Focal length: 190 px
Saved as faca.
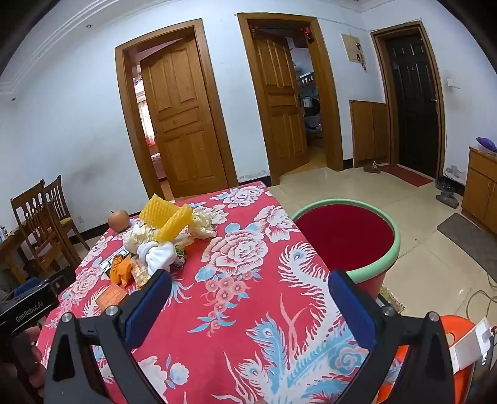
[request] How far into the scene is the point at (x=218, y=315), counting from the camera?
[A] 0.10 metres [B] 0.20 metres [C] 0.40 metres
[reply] [B] 0.20 metres
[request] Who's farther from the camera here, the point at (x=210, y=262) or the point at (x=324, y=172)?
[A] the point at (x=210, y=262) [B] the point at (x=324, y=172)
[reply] [B] the point at (x=324, y=172)
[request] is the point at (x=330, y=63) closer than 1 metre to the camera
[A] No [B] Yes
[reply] [A] No
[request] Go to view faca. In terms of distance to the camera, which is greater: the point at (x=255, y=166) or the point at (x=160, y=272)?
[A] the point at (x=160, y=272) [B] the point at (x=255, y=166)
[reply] [B] the point at (x=255, y=166)
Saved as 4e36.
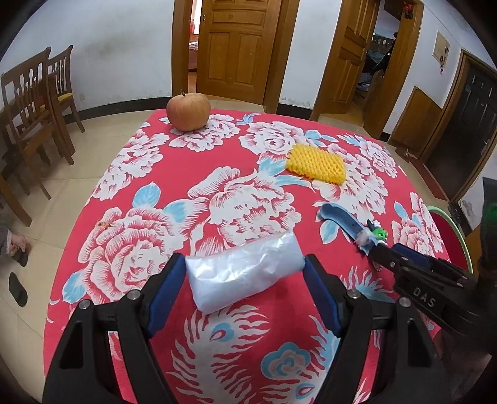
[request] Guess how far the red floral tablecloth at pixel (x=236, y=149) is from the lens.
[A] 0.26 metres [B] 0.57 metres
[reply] [A] 0.26 metres
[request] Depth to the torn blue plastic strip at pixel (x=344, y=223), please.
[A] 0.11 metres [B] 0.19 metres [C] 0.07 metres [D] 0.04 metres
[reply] [B] 0.19 metres
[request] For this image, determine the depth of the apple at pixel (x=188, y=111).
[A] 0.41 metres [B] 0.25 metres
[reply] [B] 0.25 metres
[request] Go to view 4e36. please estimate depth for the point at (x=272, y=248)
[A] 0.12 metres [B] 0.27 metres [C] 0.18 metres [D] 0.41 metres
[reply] [A] 0.12 metres
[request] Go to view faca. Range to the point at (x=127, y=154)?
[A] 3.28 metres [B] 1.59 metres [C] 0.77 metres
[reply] [B] 1.59 metres
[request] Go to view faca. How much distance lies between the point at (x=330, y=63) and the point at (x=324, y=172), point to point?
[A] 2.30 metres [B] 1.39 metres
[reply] [B] 1.39 metres
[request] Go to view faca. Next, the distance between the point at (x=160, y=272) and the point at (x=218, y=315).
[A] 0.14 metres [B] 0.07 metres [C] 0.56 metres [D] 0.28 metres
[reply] [A] 0.14 metres
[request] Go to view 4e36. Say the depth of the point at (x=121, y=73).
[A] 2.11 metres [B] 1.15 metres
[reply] [B] 1.15 metres
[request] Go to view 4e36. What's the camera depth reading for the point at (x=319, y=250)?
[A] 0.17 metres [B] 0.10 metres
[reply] [A] 0.17 metres
